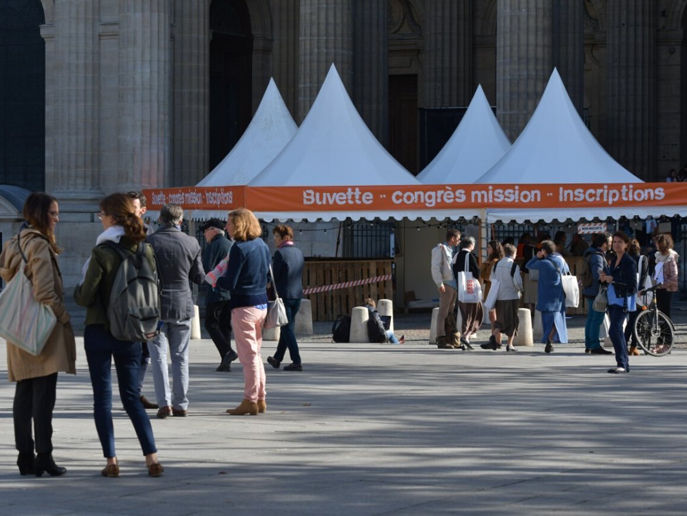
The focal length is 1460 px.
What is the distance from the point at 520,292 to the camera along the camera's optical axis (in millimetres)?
23076

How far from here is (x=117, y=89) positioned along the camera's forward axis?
34.9 metres

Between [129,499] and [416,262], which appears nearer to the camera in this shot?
[129,499]

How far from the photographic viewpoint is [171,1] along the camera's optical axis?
35273 mm

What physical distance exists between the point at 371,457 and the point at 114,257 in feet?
7.56

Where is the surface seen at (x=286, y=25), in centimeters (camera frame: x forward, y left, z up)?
(4142, 162, 657)

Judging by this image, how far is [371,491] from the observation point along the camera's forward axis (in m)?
8.90

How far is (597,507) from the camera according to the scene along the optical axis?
8.35 m

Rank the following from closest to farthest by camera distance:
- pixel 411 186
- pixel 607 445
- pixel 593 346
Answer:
pixel 607 445, pixel 593 346, pixel 411 186

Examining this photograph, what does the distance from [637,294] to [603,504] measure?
10258 mm

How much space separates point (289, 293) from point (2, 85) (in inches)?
939

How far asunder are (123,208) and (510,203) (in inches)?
564

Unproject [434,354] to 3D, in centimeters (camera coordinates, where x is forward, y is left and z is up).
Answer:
(1981, -123, -130)

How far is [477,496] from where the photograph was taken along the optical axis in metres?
8.72

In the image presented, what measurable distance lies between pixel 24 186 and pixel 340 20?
33.3ft

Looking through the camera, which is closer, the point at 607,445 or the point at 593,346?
the point at 607,445

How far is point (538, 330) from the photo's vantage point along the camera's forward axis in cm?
2280

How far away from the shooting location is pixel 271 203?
2369cm

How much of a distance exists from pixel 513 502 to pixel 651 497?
0.86 m

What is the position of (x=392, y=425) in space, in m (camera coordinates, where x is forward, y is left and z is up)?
(11.97, -0.40, -1.37)

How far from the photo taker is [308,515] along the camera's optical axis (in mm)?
8170

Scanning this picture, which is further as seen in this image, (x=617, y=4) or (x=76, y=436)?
(x=617, y=4)

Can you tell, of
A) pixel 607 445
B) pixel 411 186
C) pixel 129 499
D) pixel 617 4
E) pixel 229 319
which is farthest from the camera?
pixel 617 4
